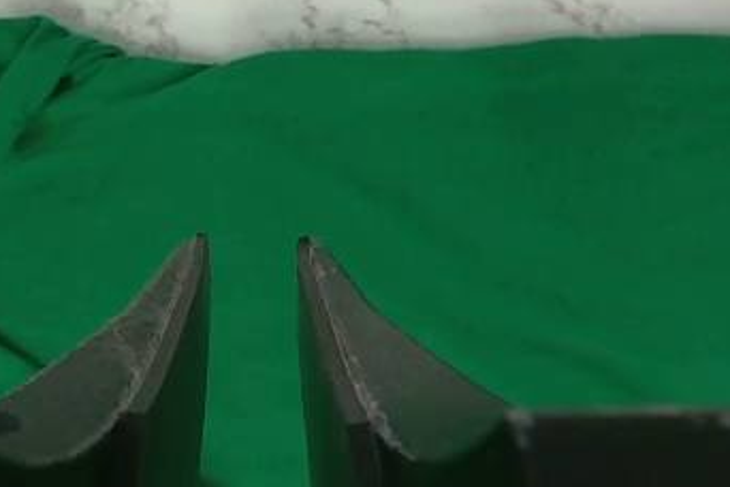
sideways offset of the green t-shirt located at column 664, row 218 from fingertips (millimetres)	right: 112
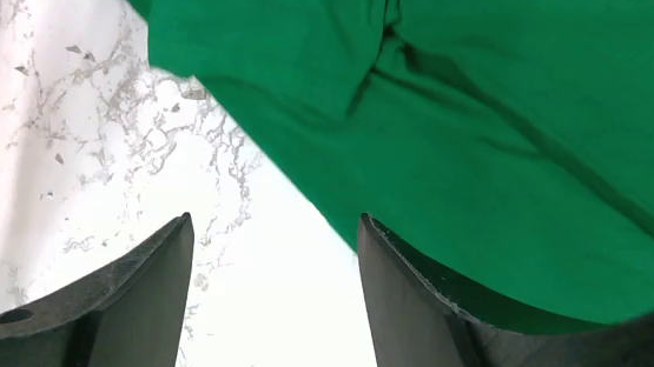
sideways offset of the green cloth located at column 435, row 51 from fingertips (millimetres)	right: 89
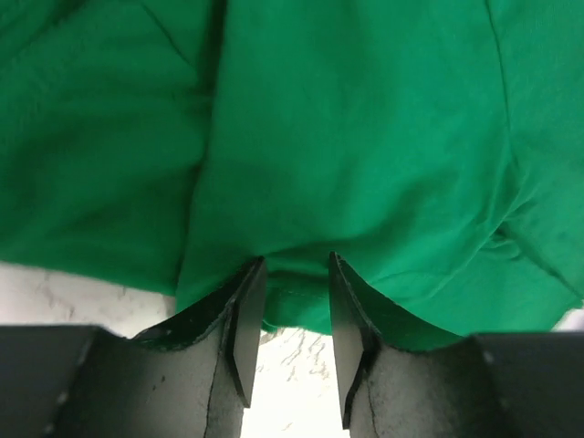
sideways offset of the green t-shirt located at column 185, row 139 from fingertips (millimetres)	left: 33
